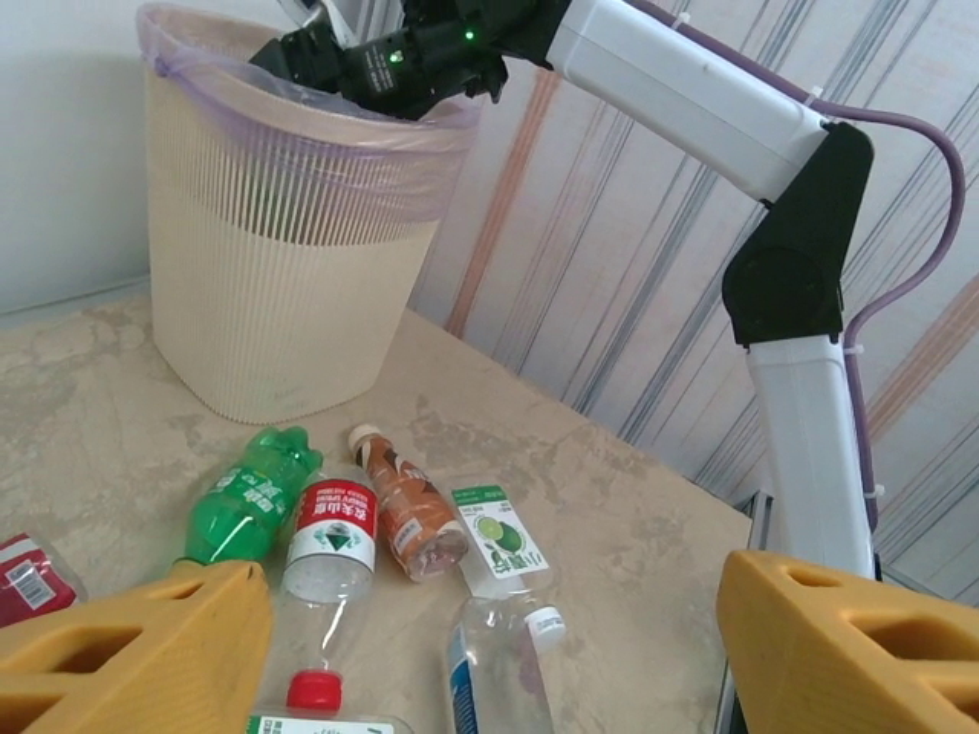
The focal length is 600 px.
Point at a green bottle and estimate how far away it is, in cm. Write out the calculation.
Position in the image: (236, 520)
Edge pixels: (221, 478), (287, 518)
Span in pixels = √((287 - 221)² + (518 - 478)²) = 77 px
Physical span ≈ 5.5 cm
Distance = focal length · physical span / span in pixels = 600 · 5.5 / 77 = 42.9 cm
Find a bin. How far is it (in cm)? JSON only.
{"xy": [297, 202], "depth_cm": 43.3}
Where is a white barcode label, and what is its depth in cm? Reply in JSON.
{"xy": [25, 580], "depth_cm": 31.9}
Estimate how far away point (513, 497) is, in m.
0.60
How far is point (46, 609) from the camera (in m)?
0.32
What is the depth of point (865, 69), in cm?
58.5
